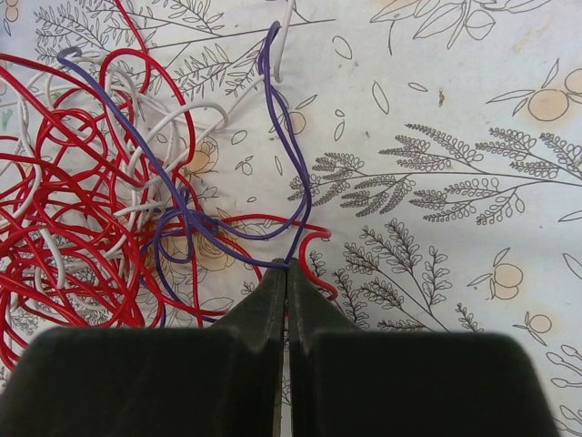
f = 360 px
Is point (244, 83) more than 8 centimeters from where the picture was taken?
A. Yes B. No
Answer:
A
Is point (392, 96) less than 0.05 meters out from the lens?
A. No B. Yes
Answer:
A
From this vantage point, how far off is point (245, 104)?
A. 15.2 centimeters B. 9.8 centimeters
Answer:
A
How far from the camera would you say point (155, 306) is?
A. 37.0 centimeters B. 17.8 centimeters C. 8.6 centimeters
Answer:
B
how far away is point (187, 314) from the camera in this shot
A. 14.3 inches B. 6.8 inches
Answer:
B
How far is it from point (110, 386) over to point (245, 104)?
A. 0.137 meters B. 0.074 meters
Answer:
A
